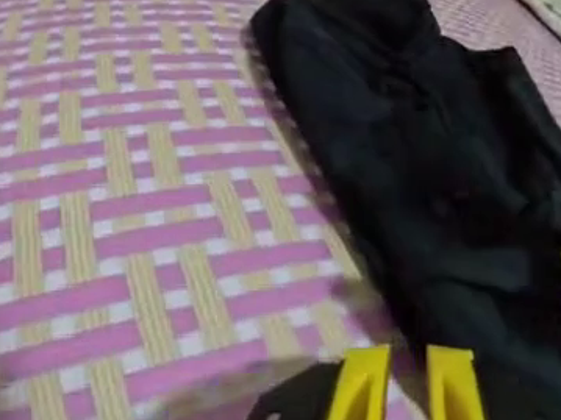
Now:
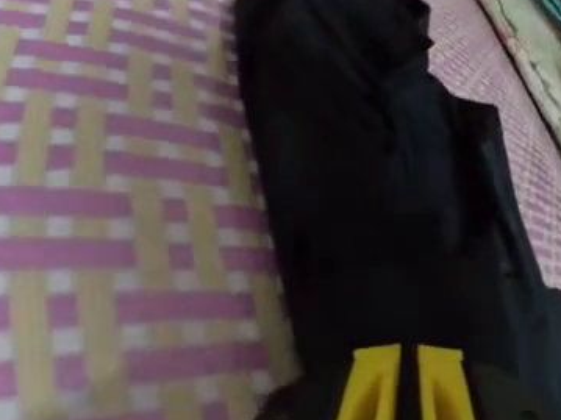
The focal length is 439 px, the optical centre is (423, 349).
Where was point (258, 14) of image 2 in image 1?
[272, 28]
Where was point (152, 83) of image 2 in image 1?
[201, 102]
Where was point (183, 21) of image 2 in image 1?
[211, 50]
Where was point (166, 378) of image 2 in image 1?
[267, 313]
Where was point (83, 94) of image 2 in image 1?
[148, 123]
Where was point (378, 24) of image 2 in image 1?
[378, 6]
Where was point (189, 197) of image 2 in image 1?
[255, 177]
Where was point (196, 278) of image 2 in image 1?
[275, 236]
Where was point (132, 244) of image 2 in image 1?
[219, 221]
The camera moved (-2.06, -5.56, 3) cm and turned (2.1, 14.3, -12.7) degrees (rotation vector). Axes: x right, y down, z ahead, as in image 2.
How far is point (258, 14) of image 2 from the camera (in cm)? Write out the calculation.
Same point in image 1: (272, 28)
Lens distortion: too large to triangulate
Estimated depth ≈ 28.6 cm
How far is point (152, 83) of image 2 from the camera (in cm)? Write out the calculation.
Same point in image 1: (201, 102)
Lens distortion: too large to triangulate
Estimated depth ≈ 23.4 cm
